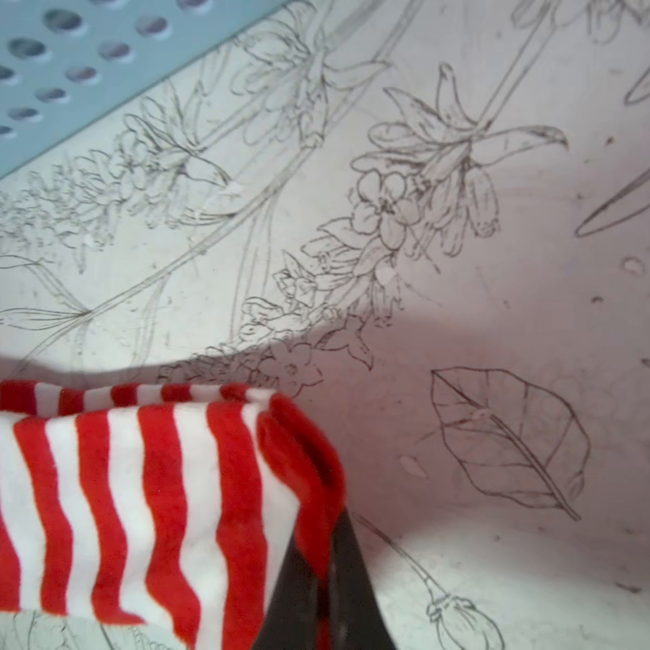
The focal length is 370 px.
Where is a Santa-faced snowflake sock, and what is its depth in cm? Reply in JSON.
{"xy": [122, 504], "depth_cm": 14.0}
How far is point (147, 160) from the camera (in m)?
0.14
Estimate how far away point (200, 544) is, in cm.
13.2
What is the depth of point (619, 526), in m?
0.09
